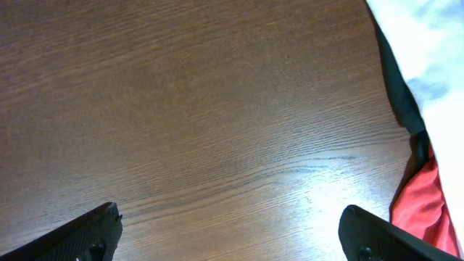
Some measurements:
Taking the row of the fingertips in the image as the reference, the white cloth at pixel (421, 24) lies above it.
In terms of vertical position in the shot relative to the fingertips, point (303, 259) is further down.
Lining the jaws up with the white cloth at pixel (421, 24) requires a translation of 182 mm to the right and 70 mm up.
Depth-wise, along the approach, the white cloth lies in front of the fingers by 174 mm.
